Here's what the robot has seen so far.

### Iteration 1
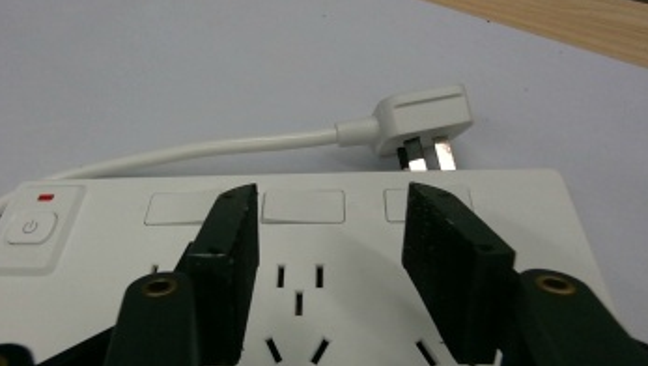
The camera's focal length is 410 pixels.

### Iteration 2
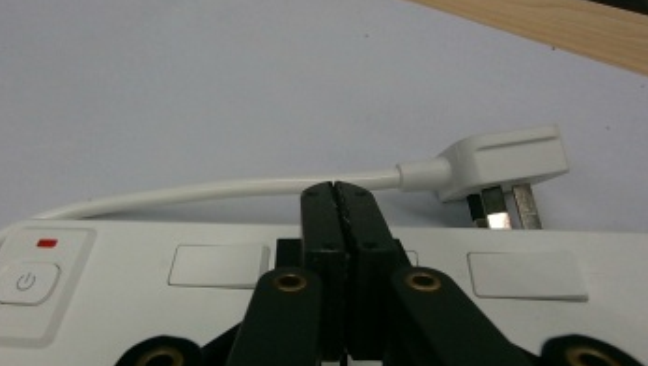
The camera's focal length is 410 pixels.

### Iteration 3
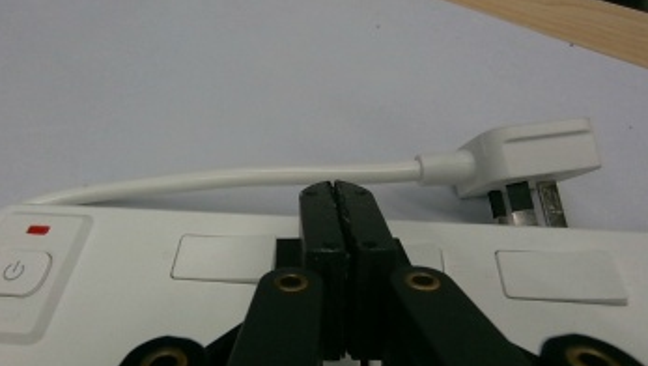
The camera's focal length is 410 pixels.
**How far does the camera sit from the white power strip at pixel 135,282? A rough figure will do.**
Approx. 4 inches

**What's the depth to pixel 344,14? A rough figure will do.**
Approx. 9 inches

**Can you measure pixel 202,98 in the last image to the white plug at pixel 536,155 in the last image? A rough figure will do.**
Approx. 5 inches

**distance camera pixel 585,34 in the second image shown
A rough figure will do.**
Approx. 10 inches

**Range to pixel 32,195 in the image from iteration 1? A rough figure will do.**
Approx. 6 inches

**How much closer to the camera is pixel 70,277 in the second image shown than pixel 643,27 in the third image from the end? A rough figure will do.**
6 inches

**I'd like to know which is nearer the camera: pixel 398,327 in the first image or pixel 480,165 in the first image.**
Pixel 398,327 in the first image

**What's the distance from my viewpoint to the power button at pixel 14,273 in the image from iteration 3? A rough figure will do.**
Approx. 4 inches

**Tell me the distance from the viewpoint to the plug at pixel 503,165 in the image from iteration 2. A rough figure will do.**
Approx. 5 inches

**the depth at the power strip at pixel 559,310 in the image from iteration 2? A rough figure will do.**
Approx. 4 inches

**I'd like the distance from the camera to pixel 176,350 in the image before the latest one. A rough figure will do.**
Approx. 2 inches

